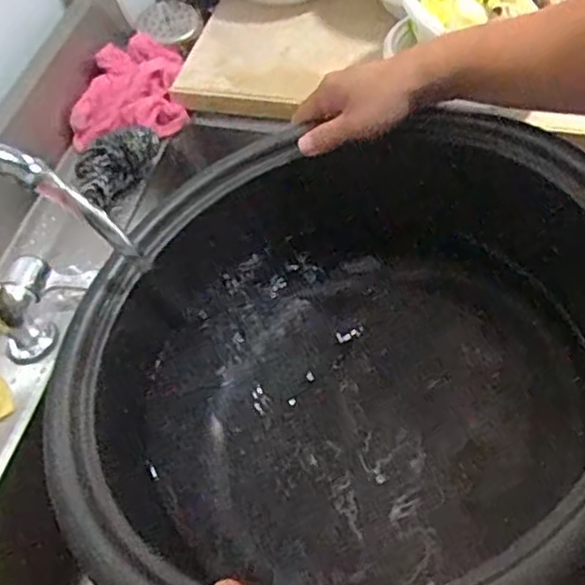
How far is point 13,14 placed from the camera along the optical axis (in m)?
0.715

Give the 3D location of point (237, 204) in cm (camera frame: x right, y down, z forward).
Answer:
(-4.0, -6.7, 52.5)

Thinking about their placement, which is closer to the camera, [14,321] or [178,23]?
[14,321]

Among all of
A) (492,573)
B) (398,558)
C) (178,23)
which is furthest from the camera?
(178,23)

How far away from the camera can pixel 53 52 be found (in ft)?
2.235

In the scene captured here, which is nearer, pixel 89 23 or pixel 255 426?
pixel 255 426

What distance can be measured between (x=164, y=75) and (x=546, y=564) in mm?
555

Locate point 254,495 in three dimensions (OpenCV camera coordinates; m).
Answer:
(-0.026, 0.149, 0.499)

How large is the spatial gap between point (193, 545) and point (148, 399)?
0.356 feet

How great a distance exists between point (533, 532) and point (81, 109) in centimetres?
54.7

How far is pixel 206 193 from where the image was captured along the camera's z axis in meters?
0.514

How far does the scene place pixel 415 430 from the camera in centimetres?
50.9

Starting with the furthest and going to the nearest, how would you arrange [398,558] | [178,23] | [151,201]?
[178,23] > [151,201] > [398,558]

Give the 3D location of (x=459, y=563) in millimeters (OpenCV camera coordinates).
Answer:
(118, 190, 456)

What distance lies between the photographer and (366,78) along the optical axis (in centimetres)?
45.8

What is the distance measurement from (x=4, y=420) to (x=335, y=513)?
0.811ft

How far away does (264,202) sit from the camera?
1.737ft

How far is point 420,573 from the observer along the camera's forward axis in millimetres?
461

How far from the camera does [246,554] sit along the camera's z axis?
480 millimetres

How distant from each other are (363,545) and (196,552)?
0.118 m

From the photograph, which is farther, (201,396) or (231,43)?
(231,43)

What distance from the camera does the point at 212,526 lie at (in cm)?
48.9

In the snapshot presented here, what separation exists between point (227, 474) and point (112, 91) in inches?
15.36
